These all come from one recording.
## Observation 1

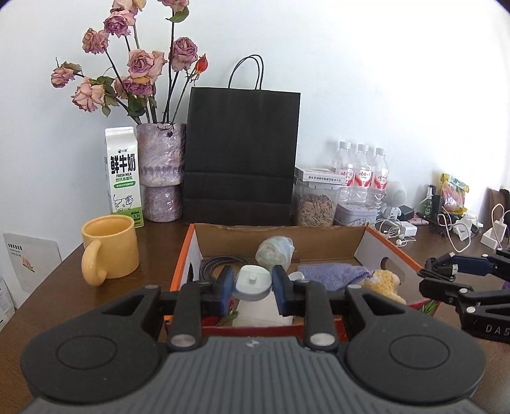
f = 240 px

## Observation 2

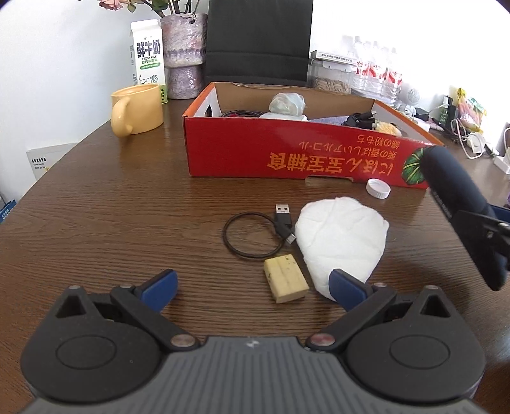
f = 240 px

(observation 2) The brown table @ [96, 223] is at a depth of 0.194 m.
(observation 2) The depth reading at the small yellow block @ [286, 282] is 0.146 m.
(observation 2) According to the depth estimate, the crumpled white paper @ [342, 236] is 0.181 m from the camera.
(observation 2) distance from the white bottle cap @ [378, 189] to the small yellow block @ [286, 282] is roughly 0.173 m
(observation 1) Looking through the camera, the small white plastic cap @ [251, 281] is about 0.132 m away.
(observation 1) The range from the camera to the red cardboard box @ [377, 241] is 0.383 m.
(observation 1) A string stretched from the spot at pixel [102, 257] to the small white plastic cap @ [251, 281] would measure 0.278 m.
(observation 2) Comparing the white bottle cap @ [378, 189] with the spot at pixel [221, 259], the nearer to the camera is the spot at pixel [221, 259].
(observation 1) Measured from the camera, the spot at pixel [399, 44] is 0.526 m away.
